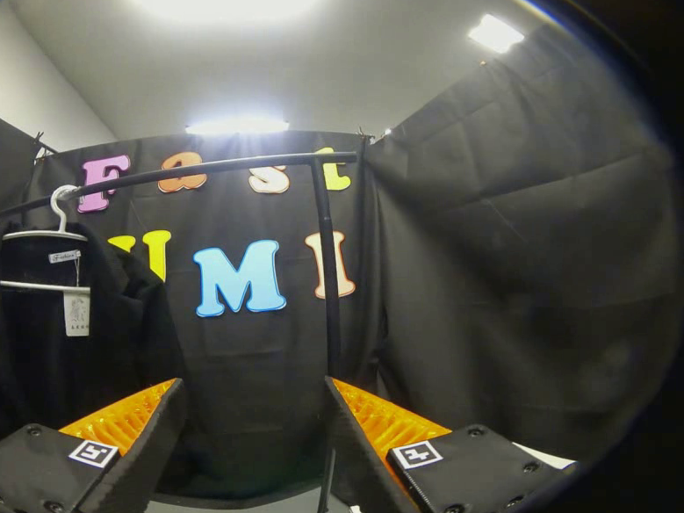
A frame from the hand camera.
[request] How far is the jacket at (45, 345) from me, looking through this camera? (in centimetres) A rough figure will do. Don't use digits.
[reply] twenty-two centimetres
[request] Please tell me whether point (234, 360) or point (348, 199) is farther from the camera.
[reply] point (348, 199)
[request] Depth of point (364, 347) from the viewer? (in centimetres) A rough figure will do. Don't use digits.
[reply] one hundred one centimetres
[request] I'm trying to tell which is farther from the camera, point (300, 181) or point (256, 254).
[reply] point (300, 181)
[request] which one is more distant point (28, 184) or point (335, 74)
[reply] point (335, 74)
